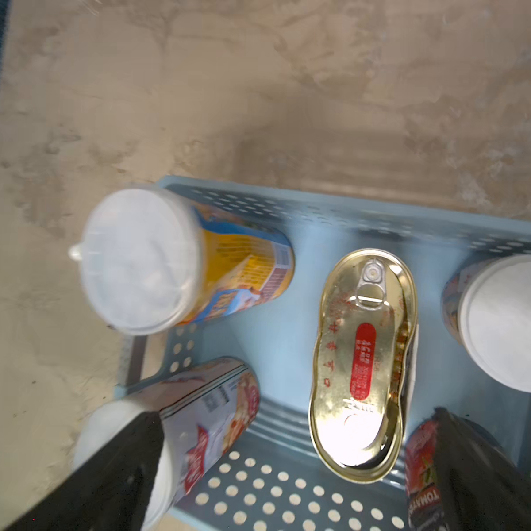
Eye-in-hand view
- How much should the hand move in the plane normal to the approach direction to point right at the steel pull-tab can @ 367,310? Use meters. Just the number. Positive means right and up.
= 0.05, -0.03
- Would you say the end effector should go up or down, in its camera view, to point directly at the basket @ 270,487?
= down
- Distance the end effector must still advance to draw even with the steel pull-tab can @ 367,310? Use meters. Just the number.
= 0.10
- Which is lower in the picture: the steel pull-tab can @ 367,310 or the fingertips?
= the fingertips
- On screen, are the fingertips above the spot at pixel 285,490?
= yes
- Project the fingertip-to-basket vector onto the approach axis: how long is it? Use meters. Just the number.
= 0.07
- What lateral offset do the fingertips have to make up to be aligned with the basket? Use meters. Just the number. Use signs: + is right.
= -0.02
